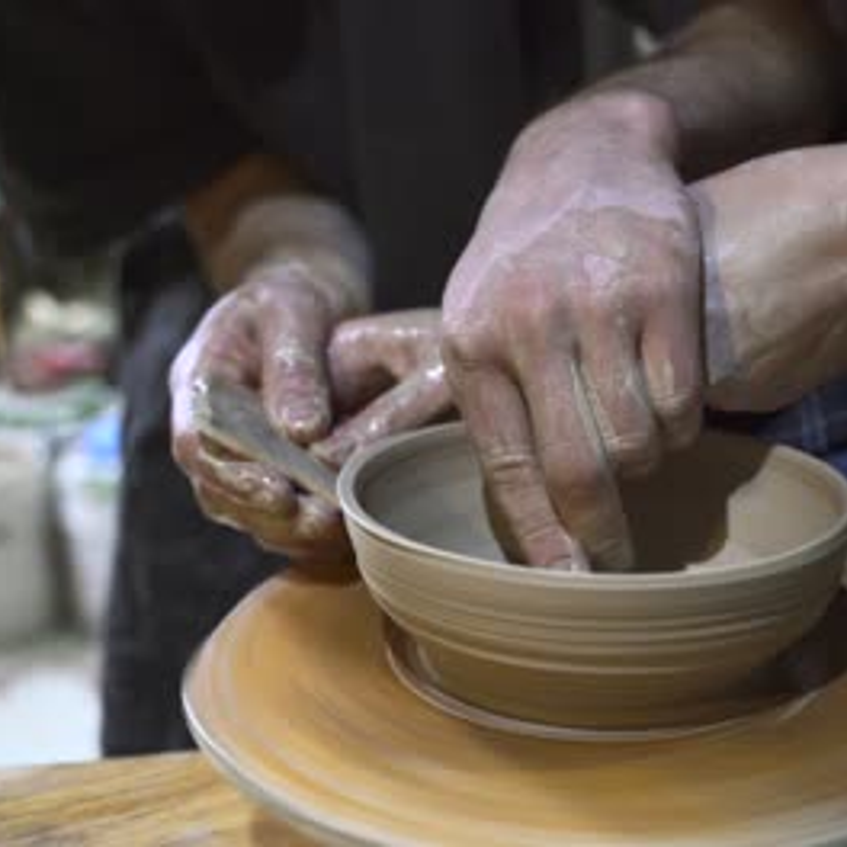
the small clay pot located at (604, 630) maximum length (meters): 0.16
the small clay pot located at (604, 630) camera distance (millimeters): 724
